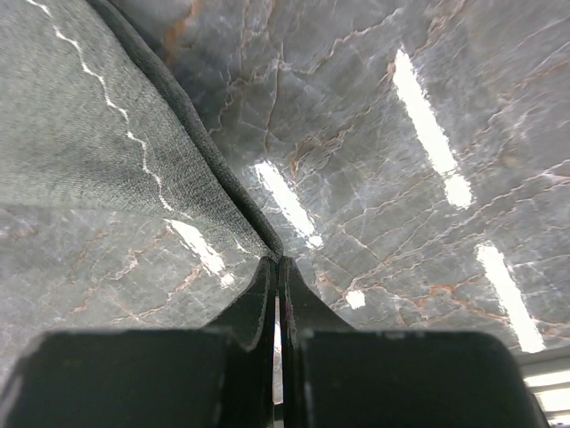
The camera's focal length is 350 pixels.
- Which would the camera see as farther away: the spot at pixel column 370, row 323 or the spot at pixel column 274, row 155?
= spot at pixel column 370, row 323
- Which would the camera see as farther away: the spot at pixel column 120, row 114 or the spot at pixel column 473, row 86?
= spot at pixel column 120, row 114
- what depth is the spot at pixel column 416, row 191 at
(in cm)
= 19
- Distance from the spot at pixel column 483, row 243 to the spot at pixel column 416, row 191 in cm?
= 5
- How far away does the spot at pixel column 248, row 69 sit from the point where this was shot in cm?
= 17
